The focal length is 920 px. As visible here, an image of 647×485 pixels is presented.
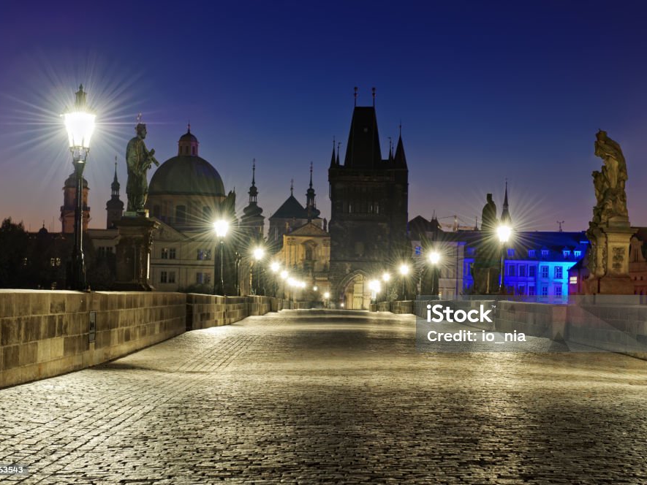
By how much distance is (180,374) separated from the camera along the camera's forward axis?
13.0m

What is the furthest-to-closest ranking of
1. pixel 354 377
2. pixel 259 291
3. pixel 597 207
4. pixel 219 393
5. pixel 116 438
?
1. pixel 259 291
2. pixel 597 207
3. pixel 354 377
4. pixel 219 393
5. pixel 116 438

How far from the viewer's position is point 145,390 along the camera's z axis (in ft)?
35.0

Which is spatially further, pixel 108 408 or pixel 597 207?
pixel 597 207

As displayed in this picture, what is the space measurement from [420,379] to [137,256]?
685 inches

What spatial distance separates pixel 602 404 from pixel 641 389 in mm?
1802

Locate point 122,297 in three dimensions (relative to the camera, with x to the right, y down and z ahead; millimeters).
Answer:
(-3475, 955, 15905)

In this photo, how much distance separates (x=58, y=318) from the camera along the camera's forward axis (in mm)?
11974

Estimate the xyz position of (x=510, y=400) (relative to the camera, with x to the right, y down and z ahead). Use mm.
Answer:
(2047, 1732, 9974)

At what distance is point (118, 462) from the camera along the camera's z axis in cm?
635

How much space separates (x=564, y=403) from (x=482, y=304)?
2124cm

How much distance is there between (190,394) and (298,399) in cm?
130

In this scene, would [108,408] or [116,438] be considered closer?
[116,438]

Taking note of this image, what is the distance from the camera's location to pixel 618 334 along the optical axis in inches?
699

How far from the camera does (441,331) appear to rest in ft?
89.8

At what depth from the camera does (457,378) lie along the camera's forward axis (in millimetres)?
12394

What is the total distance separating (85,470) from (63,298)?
6.43 metres

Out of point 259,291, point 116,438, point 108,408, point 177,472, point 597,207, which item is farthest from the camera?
point 259,291

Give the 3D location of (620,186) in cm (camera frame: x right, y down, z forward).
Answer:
(833, -157, 2553)

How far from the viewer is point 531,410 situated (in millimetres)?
9192

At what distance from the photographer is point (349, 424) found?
321 inches

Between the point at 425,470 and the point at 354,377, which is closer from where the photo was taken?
the point at 425,470

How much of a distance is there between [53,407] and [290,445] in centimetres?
293
